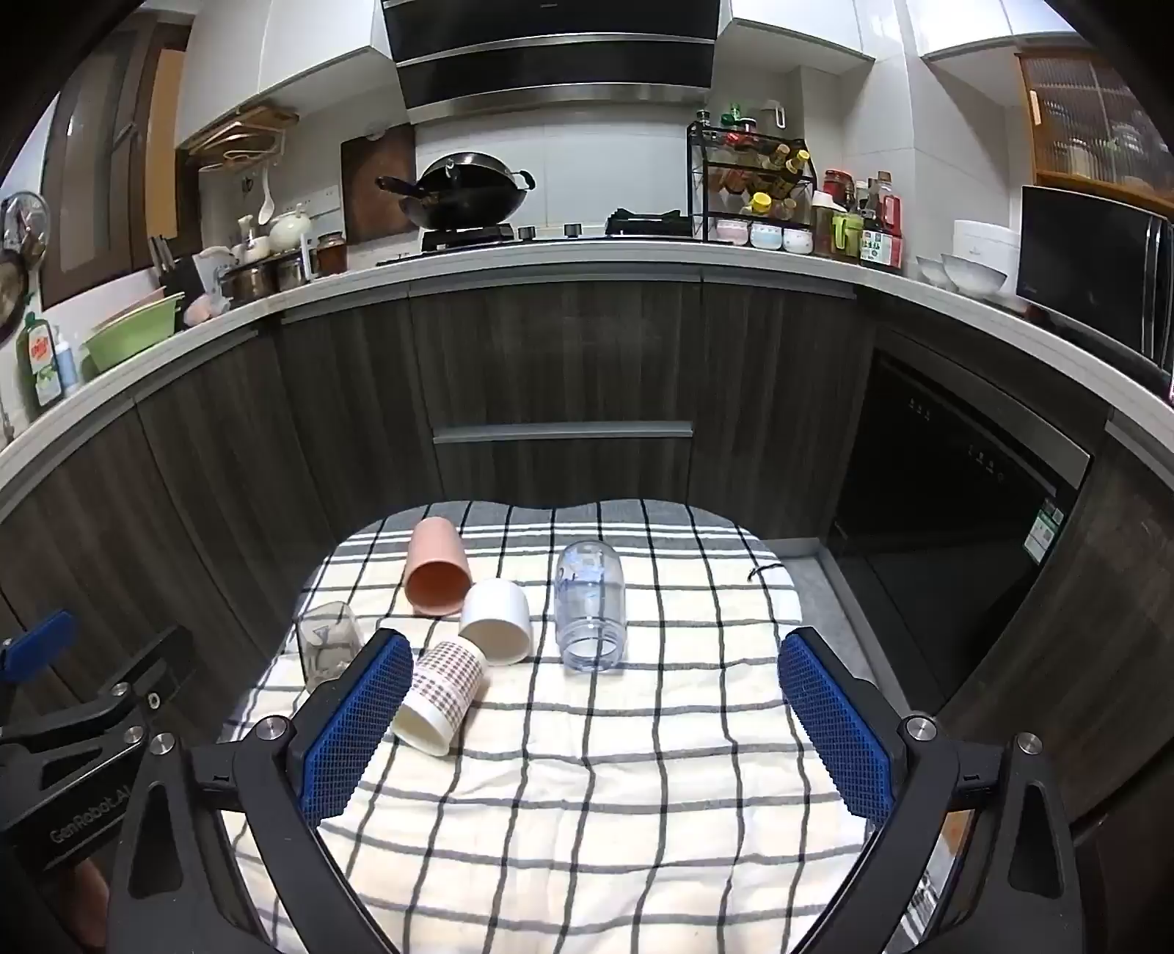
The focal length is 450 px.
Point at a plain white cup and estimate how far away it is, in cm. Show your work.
Position in the image: (497, 611)
Edge pixels: (459, 621), (530, 621)
Span in the image = 530 - 459 = 71 px
True span: about 6.3 cm
Depth = focal length * true span / span in the image = 450 * 6.3 / 71 = 39.9 cm
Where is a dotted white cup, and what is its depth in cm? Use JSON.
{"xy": [441, 694], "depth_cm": 31.8}
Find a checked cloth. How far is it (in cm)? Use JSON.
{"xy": [624, 771], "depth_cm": 31.4}
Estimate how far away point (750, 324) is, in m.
0.840
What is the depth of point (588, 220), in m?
1.196
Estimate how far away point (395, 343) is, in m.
0.857
